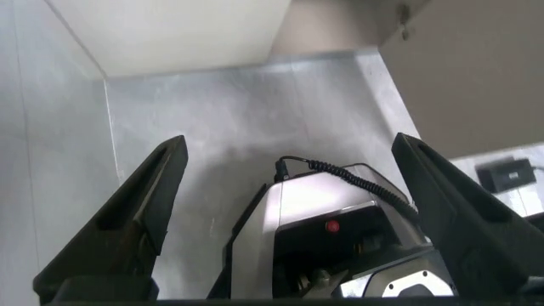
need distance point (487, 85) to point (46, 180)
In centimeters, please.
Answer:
Approximately 90.0 centimeters.
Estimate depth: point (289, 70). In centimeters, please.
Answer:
93.3 centimeters from the camera.
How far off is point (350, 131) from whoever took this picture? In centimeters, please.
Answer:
94.4 centimeters, roughly.
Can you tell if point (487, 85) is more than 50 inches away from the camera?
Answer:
No.
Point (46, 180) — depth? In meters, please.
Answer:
Somewhere near 0.404 meters.
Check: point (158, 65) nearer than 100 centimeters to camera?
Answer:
Yes.
